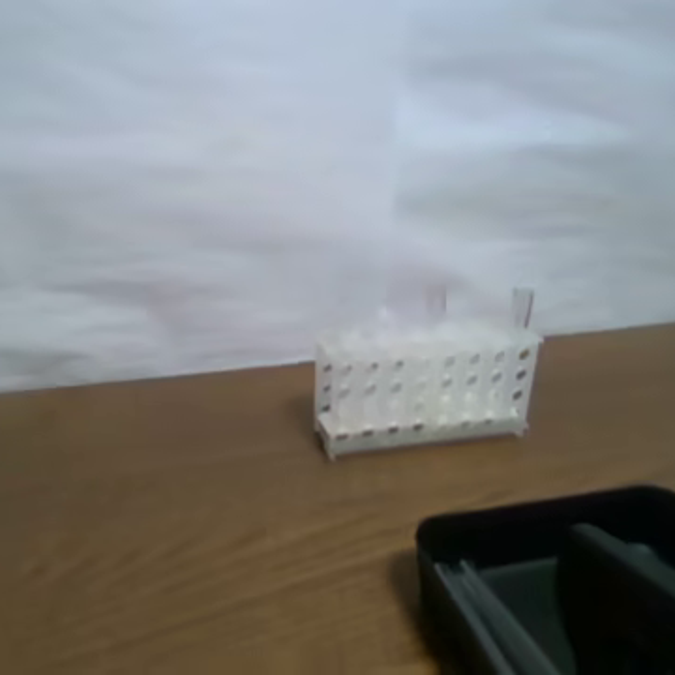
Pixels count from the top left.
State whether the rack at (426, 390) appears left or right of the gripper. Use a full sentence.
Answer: The rack at (426, 390) is positioned to the gripper's right.
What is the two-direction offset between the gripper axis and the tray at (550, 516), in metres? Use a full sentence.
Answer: Aligning the claw with the tray at (550, 516) in the gripper frame takes 0.175 metres to the right and 0.190 metres down.
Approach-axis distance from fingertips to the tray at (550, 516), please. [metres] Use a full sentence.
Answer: In the gripper's forward direction, the gap from the tips to the tray at (550, 516) measures 0.221 metres.
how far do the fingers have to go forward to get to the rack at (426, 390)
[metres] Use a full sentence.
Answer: The remaining forward travel before the fingers are even with the rack at (426, 390) is 0.356 metres.
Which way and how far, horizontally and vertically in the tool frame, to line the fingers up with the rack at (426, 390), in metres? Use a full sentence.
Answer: The sideways and vertical offset from the gripper's axis to the rack at (426, 390) is 0.127 metres to the right and 0.182 metres down.
